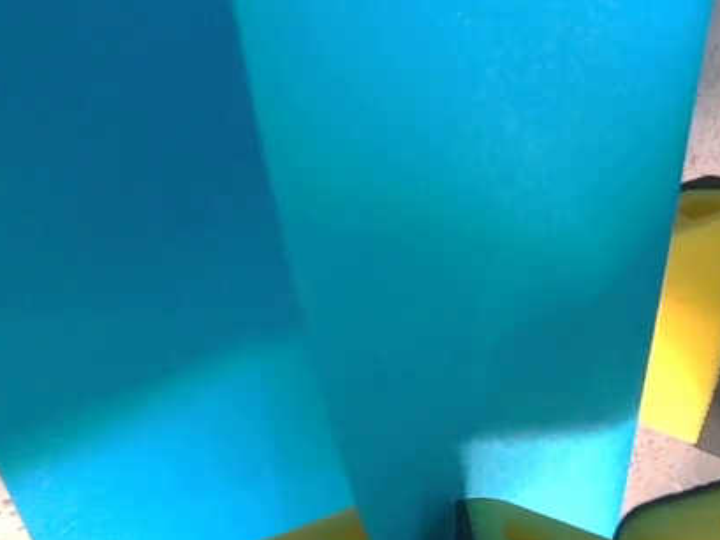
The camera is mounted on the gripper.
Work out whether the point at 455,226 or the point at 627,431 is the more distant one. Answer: That would be the point at 627,431.
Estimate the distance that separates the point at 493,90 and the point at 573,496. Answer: My estimate is 7 cm.
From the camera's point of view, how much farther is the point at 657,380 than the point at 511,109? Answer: My estimate is 7 cm.
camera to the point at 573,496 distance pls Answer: Estimated at 10 cm.
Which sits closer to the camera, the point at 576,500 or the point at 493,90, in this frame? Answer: The point at 493,90 is closer.
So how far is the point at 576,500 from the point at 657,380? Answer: Roughly 5 cm in a straight line.
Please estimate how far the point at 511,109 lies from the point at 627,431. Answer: 6 cm or so.
